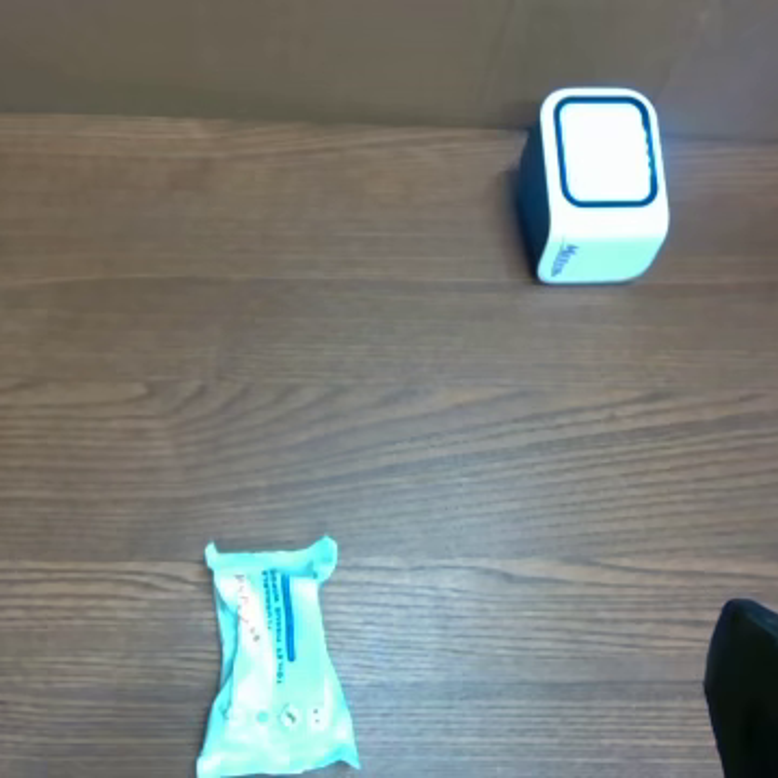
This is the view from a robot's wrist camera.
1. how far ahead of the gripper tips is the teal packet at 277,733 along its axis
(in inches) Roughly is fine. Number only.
7
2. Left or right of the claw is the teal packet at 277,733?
left
